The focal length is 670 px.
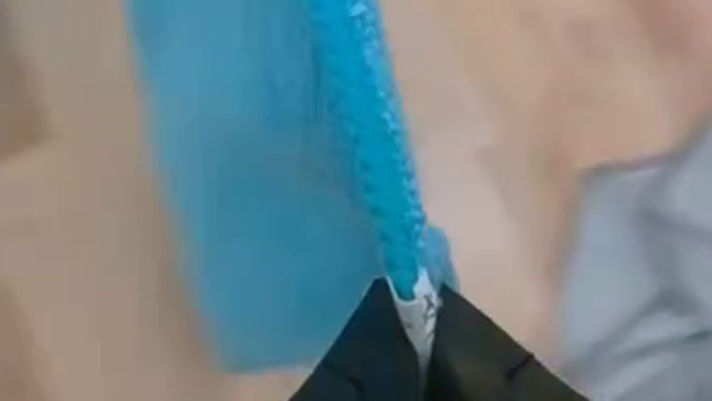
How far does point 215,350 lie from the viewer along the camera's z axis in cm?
38.5

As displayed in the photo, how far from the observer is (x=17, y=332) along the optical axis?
0.39m

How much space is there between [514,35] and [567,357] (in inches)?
8.15

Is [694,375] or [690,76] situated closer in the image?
[694,375]

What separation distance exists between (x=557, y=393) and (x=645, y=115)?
1.321 ft

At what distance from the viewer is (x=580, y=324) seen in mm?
385

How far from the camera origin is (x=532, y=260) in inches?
15.86

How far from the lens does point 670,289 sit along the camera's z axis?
38.8 cm

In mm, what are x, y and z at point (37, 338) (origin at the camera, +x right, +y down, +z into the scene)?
(-188, 82, 385)

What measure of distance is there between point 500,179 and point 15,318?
12.03 inches

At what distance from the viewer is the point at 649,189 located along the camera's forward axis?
405 millimetres

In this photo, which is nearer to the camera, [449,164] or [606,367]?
[606,367]

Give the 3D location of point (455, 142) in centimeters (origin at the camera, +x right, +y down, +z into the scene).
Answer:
(6.2, -3.7, 42.1)

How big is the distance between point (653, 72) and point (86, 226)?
0.37 m

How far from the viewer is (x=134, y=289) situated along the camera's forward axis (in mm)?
393

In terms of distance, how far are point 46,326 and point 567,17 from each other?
0.38 meters

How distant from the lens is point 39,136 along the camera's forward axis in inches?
16.41

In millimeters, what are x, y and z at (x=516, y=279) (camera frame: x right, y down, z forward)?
(95, 47, 400)

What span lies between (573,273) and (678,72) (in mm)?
155

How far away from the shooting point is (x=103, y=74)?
0.43 meters

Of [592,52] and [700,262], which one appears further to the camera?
[592,52]
